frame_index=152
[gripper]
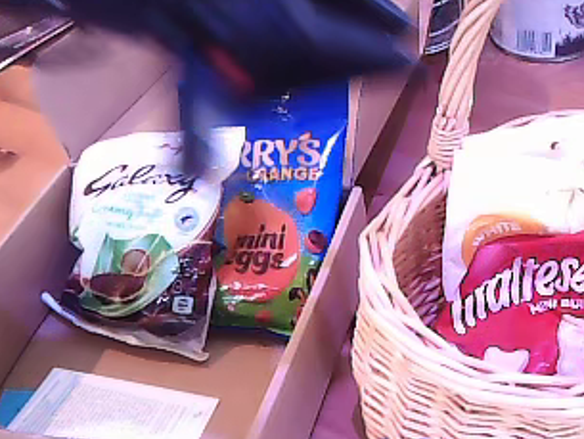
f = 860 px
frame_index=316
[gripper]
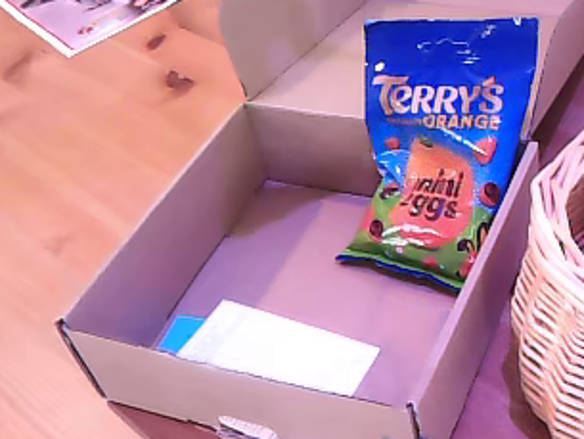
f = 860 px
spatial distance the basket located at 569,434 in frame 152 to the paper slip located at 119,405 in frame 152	10.9 inches
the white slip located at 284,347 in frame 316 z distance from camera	19.8 inches
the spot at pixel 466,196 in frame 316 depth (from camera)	19.6 inches
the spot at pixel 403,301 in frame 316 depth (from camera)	20.1 inches
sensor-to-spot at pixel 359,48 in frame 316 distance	25.4 inches
